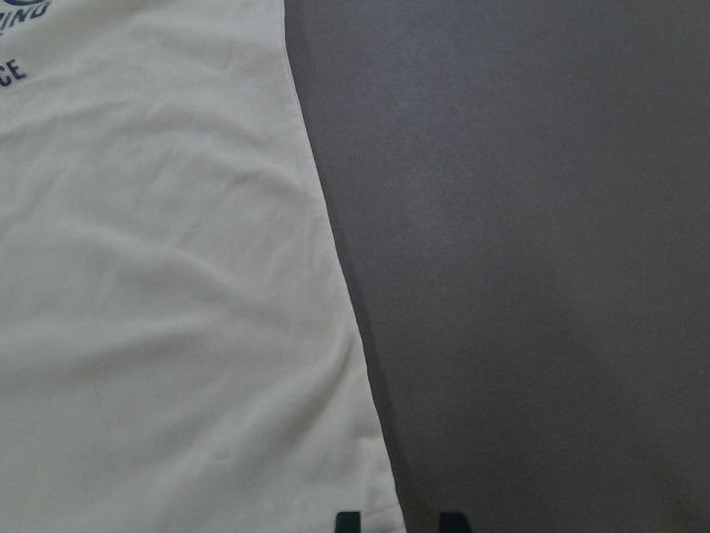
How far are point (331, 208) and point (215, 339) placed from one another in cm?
6.8

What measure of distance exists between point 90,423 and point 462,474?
0.127 m

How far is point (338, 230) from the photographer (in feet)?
0.673

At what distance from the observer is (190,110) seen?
23.0 centimetres

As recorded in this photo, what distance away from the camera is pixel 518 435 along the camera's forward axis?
6.74 inches

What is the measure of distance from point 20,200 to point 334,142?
0.441 feet

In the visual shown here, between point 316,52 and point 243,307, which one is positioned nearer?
point 243,307

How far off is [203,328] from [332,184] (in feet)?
0.253

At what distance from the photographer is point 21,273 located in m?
0.201

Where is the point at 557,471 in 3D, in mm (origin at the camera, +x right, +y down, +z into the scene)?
(65, 67, 166)

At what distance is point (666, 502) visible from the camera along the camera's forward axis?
0.161 metres

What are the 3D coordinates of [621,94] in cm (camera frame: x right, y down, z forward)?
(11.6, -7.4, 22.4)

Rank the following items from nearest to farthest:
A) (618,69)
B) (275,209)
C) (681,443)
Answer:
1. (681,443)
2. (275,209)
3. (618,69)

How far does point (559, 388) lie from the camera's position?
6.96 inches

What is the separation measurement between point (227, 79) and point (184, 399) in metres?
0.144

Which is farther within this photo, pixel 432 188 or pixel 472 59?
pixel 472 59

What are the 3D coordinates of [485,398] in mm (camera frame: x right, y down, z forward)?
(44, 46, 177)

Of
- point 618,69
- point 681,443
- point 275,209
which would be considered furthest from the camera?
point 618,69

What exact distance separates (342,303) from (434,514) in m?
0.076

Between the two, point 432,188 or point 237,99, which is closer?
point 432,188

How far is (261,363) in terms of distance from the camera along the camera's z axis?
0.182 meters

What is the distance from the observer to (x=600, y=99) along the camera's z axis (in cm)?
22.4

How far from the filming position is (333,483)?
0.540ft
